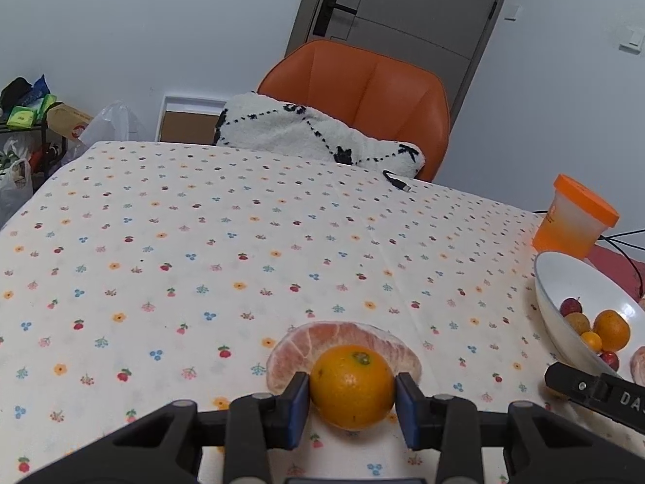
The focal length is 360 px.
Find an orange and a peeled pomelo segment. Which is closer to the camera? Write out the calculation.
Orange: pixel (351, 381), depth ≈ 13.6 cm
Peeled pomelo segment: pixel (302, 346), depth ≈ 17.7 cm
Compare the depths: 13.6 < 17.7
Closer: orange
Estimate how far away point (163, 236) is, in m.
0.234
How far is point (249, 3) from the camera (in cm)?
105.3
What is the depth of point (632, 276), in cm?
55.1
